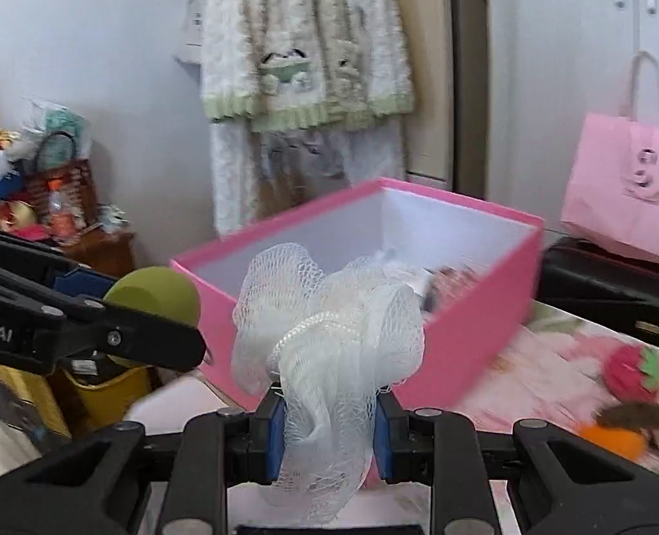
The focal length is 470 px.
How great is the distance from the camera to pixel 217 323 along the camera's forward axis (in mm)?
331

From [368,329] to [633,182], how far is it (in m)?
0.887

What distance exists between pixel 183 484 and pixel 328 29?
1.160 metres

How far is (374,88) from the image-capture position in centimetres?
115.6

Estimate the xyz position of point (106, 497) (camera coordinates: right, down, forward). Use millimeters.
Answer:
(-34, 34, 60)

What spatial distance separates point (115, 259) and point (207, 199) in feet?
1.932

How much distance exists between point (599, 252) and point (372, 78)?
69.0cm

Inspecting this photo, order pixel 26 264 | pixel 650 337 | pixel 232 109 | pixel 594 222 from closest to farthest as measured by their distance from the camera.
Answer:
pixel 26 264 → pixel 650 337 → pixel 594 222 → pixel 232 109

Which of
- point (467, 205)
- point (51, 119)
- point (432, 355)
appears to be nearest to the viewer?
point (432, 355)

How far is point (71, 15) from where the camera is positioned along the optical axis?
1142 mm

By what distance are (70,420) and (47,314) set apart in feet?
3.901

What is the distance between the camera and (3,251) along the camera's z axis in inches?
6.90

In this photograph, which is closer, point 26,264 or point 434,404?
point 26,264

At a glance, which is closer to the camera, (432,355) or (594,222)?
(432,355)

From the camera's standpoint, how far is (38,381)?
951 mm

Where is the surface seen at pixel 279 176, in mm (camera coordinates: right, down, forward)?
(-175, -323, 1669)

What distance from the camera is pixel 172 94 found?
1.471 meters

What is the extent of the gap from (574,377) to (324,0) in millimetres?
1008

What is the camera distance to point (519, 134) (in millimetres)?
1012

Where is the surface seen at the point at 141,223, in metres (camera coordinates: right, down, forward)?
(-0.644, -0.154, 1.553)

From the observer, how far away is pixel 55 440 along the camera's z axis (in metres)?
0.830

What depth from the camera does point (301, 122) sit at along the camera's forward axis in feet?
3.479

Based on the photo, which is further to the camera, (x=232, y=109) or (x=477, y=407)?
(x=232, y=109)
